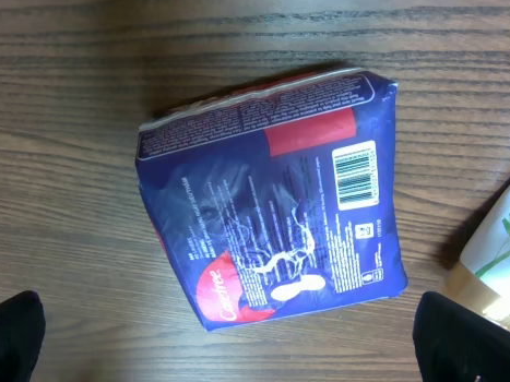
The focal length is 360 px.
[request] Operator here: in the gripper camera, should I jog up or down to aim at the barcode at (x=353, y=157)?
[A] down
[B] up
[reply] B
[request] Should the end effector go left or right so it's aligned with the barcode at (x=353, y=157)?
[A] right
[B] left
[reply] A
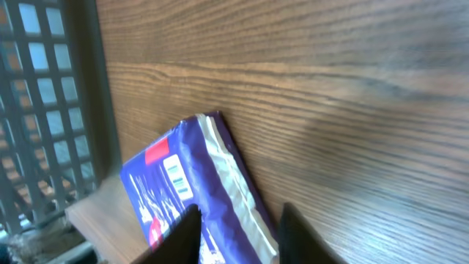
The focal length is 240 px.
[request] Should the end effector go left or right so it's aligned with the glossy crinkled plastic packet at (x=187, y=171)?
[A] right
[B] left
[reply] B
